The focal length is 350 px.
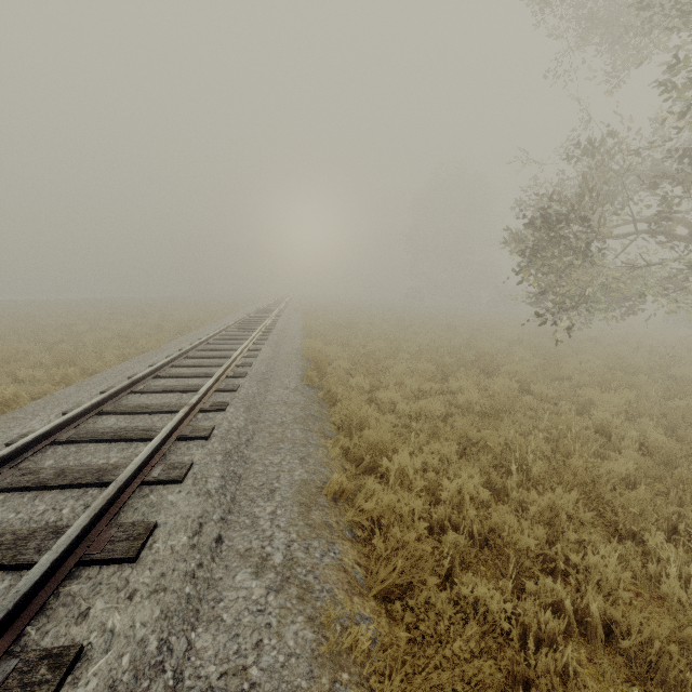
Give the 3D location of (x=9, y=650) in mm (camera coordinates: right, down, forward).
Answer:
(-1979, 1789, 2033)

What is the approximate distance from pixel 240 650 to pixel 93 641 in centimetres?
88

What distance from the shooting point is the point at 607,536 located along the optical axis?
4102mm

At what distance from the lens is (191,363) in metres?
8.95

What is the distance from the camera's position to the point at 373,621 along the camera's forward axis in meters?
2.71

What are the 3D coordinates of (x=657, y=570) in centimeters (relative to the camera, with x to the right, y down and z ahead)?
(305, 220, 339)

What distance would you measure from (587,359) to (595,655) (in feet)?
39.7

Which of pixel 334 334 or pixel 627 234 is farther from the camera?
pixel 334 334

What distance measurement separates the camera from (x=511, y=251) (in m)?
14.0

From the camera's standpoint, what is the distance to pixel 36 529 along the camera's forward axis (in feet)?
9.65

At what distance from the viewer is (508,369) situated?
1030cm

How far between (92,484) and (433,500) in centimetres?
378

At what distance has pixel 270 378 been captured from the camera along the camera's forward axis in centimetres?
848

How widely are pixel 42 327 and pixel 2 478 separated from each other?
1653 cm

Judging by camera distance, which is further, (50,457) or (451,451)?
(451,451)

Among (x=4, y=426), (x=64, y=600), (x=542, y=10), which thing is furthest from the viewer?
(x=542, y=10)

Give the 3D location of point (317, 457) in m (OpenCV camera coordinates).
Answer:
(-0.40, 1.57, 4.85)

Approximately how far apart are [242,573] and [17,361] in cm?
1033

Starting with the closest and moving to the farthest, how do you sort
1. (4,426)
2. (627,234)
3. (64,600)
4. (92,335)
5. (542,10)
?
(64,600) → (4,426) → (627,234) → (542,10) → (92,335)

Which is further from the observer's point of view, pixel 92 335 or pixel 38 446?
pixel 92 335

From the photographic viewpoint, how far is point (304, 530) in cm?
336
